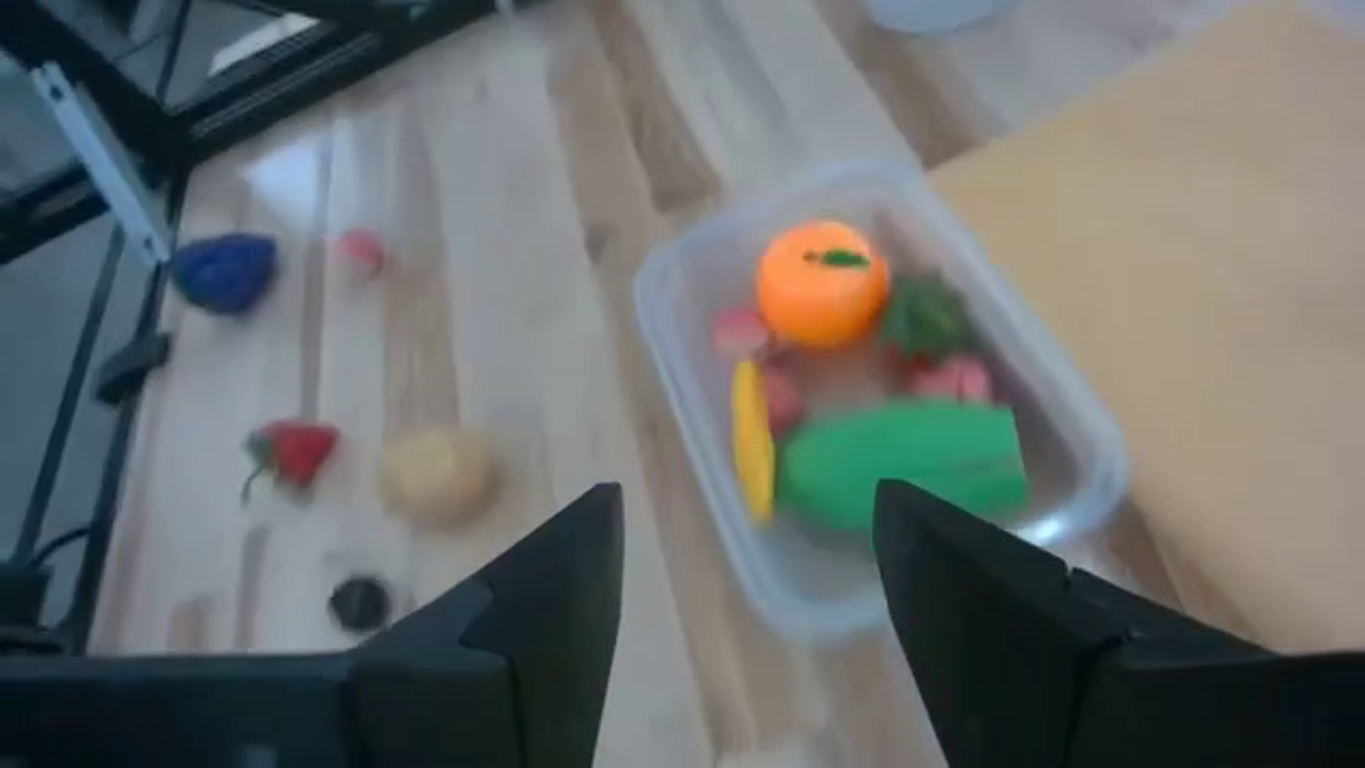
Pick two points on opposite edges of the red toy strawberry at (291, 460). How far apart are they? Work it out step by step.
Physical size ≈ 3.9 cm
Edge pixels: (291, 419), (291, 491)
Size in pixels = 491 - 419 = 72 px
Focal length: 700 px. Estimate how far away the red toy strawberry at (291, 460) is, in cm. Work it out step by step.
Depth = focal length * physical size / size in pixels = 700 * 3.9 / 72 = 37.9 cm
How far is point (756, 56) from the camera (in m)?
0.419
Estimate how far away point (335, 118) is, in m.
0.546
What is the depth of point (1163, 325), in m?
0.229
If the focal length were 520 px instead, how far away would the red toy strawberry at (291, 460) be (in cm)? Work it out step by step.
Depth = focal length * physical size / size in pixels = 520 * 3.9 / 72 = 28.2 cm
